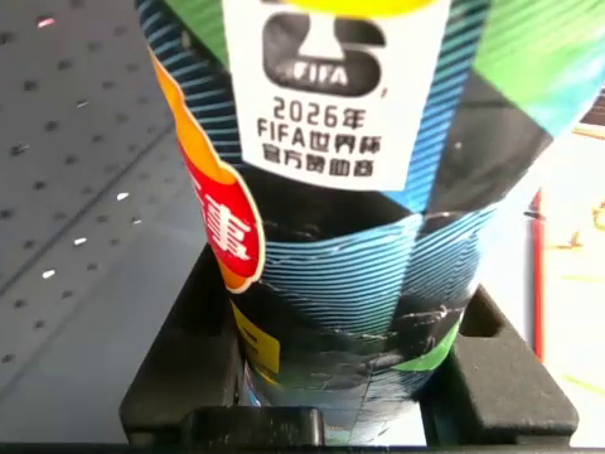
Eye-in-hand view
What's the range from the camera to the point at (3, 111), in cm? 21.1 cm.
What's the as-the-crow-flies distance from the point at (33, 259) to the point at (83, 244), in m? 0.039 m.
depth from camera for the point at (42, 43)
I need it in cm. 22.2 cm.
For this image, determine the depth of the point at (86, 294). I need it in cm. 28.9 cm.
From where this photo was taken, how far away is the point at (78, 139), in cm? 26.4 cm.
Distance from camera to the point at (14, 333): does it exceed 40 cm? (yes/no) No.
